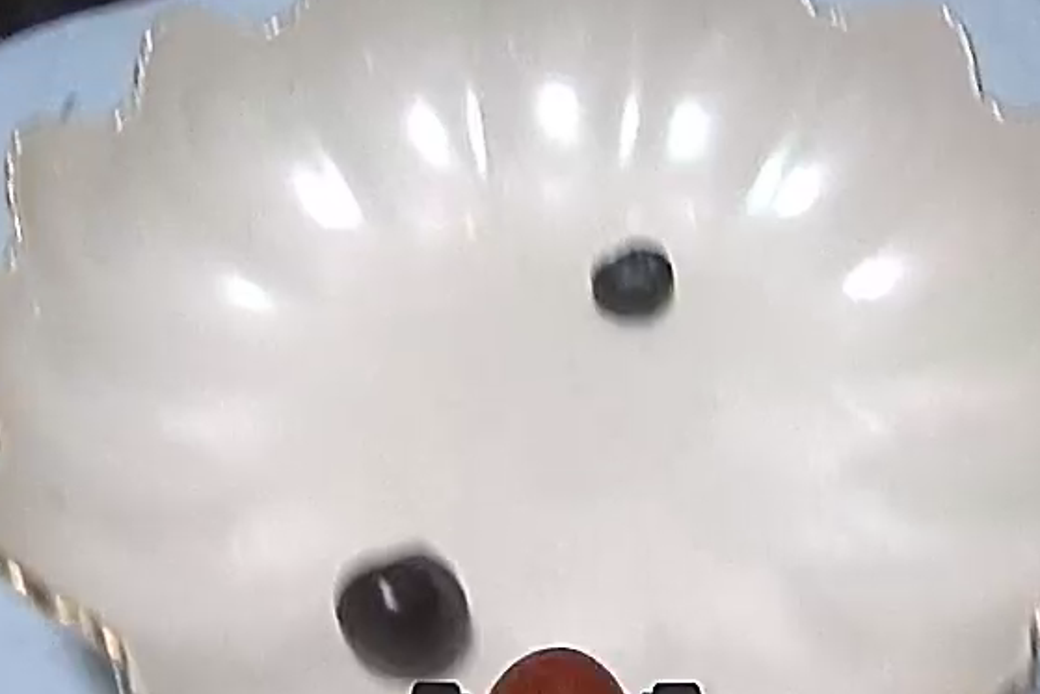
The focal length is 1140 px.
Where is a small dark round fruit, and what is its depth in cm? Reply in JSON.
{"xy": [404, 618], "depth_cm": 22.4}
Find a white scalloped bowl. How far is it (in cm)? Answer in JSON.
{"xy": [291, 332], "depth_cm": 30.5}
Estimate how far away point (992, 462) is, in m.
0.256
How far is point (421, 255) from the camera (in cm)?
32.6
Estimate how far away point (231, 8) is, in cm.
43.5
